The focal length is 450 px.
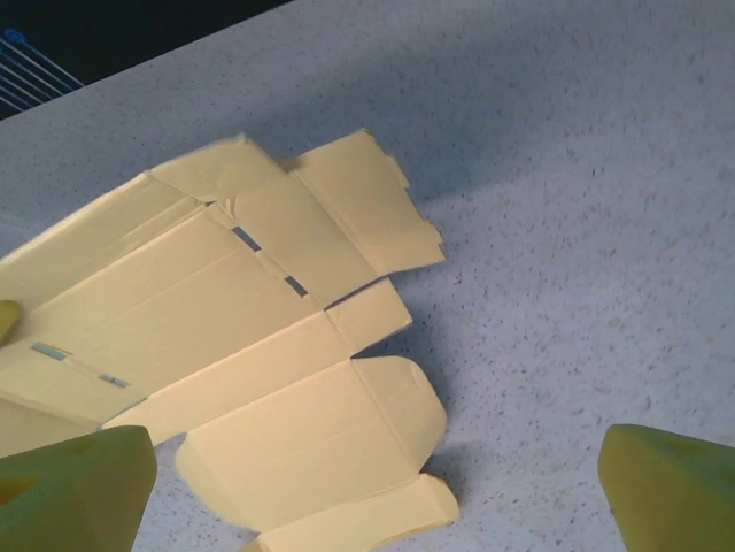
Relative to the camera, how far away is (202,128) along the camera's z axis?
0.49m

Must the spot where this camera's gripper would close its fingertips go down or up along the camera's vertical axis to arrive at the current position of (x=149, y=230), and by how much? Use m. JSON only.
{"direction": "up", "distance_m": 0.058}

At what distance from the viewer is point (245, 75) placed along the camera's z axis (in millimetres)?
486

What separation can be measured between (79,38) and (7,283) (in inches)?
17.32

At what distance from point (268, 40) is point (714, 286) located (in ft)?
1.55

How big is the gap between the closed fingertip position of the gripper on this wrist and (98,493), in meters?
0.05

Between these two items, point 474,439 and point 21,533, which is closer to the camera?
point 21,533

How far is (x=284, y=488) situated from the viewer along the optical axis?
12.99 inches

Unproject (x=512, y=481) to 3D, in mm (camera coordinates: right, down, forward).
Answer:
(100, 140, 312)

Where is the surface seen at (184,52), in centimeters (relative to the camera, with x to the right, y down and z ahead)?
(-21.9, -27.0, 52.8)

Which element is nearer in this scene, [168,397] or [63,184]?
[168,397]

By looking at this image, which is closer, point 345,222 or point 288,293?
point 345,222

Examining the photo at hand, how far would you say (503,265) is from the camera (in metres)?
0.35

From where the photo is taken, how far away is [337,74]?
445 millimetres

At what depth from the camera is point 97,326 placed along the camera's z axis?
0.803 feet

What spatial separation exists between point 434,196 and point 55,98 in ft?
1.78

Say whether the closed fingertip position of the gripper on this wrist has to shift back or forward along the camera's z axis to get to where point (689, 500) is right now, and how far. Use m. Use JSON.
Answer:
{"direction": "back", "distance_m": 0.024}

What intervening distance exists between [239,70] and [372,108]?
0.17 metres

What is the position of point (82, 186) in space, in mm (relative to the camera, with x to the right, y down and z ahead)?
(-343, -112, 533)

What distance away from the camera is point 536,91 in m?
0.37

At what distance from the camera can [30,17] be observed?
0.48m

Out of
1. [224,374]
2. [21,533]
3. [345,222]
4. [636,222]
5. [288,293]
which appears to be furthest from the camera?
[636,222]

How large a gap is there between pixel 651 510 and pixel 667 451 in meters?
0.01

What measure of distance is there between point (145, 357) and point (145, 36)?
42.7cm

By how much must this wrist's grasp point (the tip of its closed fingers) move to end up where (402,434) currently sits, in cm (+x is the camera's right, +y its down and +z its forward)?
(2.2, 7.2, 21.8)

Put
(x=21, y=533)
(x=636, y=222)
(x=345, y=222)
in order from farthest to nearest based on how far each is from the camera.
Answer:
(x=636, y=222)
(x=345, y=222)
(x=21, y=533)

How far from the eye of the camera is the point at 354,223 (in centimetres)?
23.2
